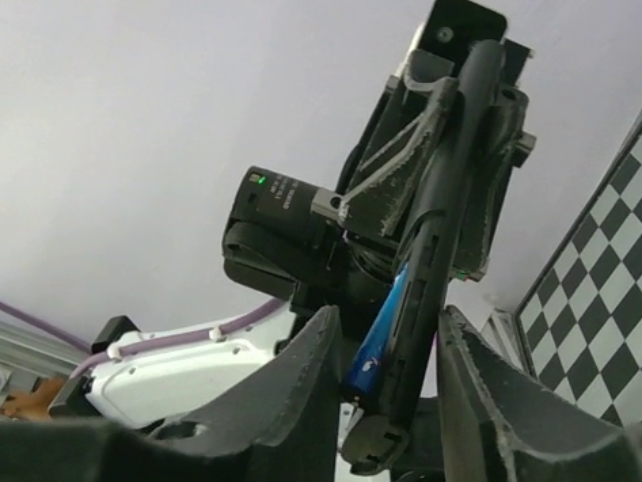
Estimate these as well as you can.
[request] closest to cam between the spot at pixel (124, 150) and the blue battery at (379, 327)?
a. the blue battery at (379, 327) b. the spot at pixel (124, 150)
[reply] a
[request] farther from camera: the spot at pixel (531, 202) or the spot at pixel (306, 444)?
a. the spot at pixel (306, 444) b. the spot at pixel (531, 202)
[reply] b
[request] Between the spot at pixel (242, 300) and the spot at pixel (504, 147), which is at greater depth?
a. the spot at pixel (504, 147) b. the spot at pixel (242, 300)
[reply] b
[request] Estimate depth: the spot at pixel (109, 75).
a. 28.0 inches b. 15.8 inches
[reply] a
[request] distance the spot at pixel (306, 444) and the blue battery at (379, 327)
a. 2.5 inches b. 3.8 inches
[reply] a
[request] how far away is the spot at pixel (321, 246) from the spot at pixel (242, 300)
a. 18.7 inches b. 10.4 inches
[reply] a
[request] Range to the spot at pixel (321, 246)?
a. 13.1 inches b. 24.9 inches
[reply] a
